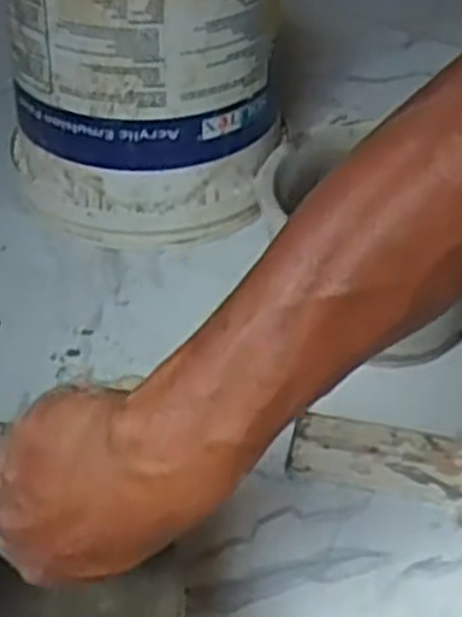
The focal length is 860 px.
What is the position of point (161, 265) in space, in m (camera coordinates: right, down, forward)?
(-0.071, -0.046, 0.906)

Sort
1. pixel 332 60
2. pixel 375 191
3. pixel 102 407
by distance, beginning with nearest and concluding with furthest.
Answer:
1. pixel 375 191
2. pixel 102 407
3. pixel 332 60

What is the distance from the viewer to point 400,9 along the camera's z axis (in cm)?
151.9

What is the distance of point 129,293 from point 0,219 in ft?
0.651

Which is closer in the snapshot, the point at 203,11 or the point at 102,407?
the point at 102,407

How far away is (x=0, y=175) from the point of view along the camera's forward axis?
104.4cm

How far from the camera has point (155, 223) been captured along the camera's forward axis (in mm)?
902

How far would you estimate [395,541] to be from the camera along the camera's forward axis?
2.204 feet

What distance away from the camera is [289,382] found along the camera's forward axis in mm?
335

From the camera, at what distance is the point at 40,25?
2.596ft

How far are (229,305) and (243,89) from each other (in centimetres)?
54.7

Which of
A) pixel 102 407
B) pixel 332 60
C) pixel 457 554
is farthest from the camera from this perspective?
pixel 332 60

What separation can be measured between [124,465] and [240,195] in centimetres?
59.7

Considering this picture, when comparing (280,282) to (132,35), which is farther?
(132,35)

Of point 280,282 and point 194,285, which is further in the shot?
point 194,285

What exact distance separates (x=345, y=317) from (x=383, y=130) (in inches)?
2.98

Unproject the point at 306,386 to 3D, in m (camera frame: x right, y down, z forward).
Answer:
(0.029, 0.029, 0.336)

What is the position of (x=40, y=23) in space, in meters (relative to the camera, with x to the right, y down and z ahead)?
(-0.177, -0.264, 0.791)

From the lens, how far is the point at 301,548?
670 mm

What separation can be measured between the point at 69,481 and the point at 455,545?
0.395 meters

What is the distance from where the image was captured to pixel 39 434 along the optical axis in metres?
0.385

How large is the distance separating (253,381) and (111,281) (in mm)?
571

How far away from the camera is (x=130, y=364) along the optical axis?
0.819 m
